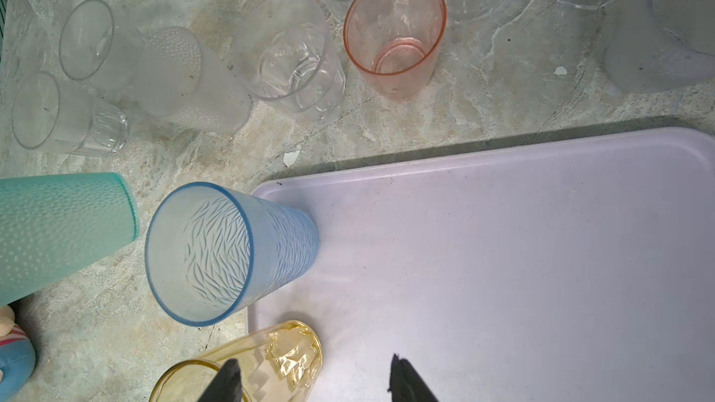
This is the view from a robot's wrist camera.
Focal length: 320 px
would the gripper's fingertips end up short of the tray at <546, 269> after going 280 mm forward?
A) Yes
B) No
B)

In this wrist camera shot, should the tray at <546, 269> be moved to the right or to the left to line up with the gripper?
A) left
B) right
A)

